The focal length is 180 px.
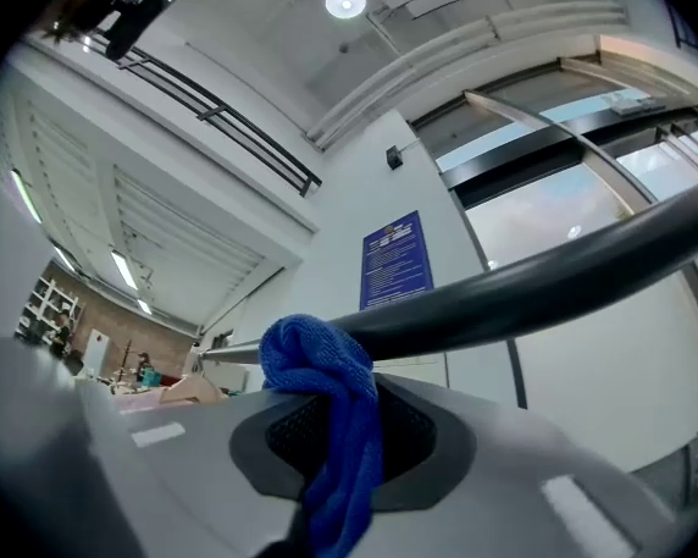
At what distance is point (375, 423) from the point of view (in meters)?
0.08

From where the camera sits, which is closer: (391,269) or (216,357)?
(216,357)

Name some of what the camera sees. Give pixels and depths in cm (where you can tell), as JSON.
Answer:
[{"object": "blue cloth", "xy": [332, 431], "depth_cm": 8.0}, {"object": "pole", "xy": [544, 287]}]

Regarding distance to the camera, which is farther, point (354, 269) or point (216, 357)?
point (354, 269)

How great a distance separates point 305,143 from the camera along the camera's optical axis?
8.124 ft

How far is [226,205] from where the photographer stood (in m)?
1.03

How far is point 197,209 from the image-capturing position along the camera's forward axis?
101.4cm

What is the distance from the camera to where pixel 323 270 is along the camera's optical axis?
3.469ft

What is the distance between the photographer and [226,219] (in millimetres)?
1083

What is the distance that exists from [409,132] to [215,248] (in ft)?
6.91

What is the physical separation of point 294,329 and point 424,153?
1202 mm

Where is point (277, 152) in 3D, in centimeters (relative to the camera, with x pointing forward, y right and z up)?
(180.3, -81.6, 142.8)

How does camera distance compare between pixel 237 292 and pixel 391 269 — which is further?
pixel 237 292

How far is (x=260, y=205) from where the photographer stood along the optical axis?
121.0 centimetres

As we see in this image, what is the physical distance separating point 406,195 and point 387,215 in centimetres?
13.5

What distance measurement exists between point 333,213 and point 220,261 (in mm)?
1508

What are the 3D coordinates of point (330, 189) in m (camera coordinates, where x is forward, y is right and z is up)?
(1.740, -0.194, 0.884)

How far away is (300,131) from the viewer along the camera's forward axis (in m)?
2.48
